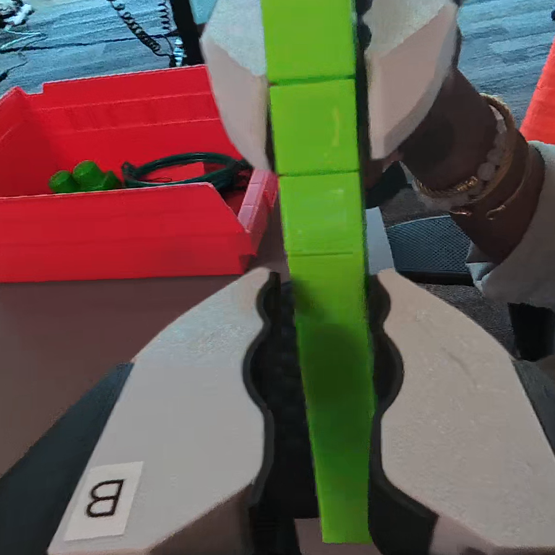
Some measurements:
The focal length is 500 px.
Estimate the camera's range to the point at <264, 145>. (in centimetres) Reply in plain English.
The point at <264, 145> sits about 12.3 cm away.
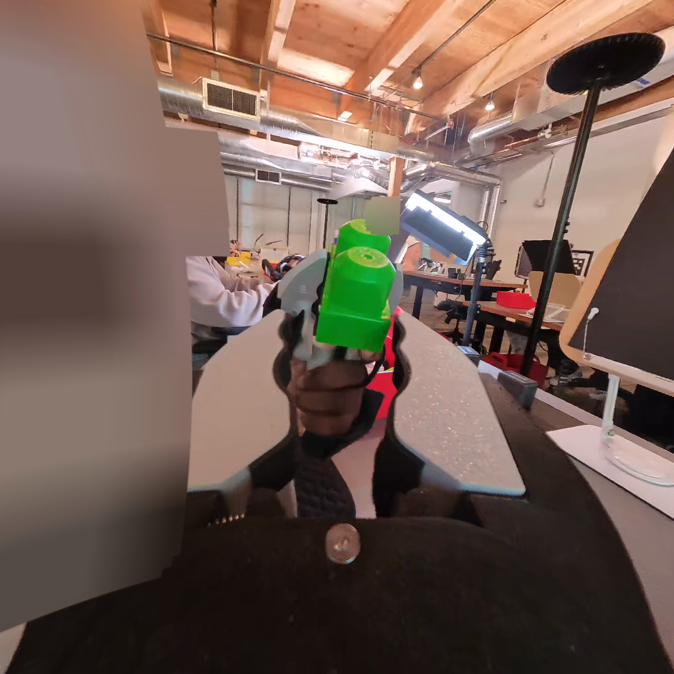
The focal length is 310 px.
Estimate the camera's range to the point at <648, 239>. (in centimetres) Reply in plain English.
The point at <648, 239> sits about 49.2 cm away.
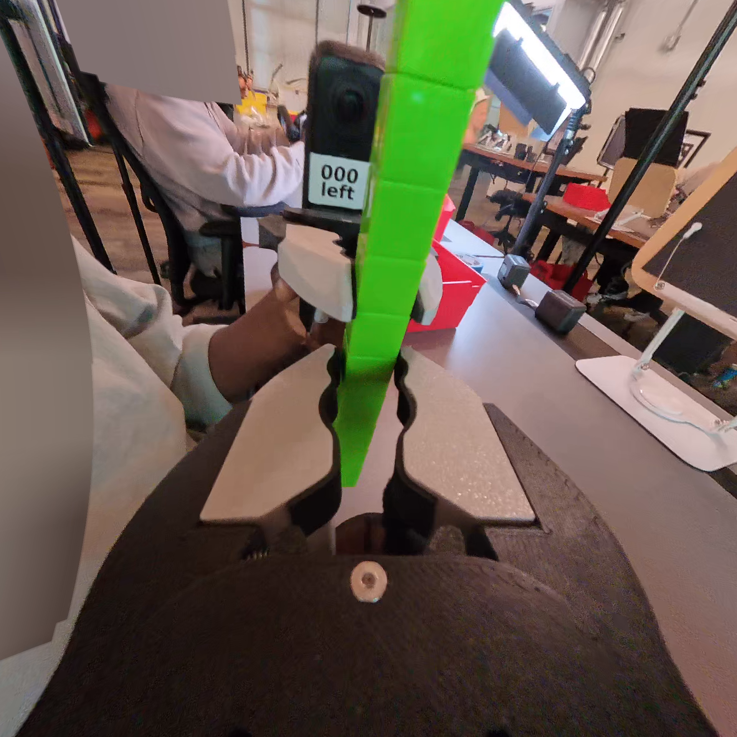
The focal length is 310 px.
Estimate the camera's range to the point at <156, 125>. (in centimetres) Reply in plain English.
The point at <156, 125> sits about 73.5 cm away.
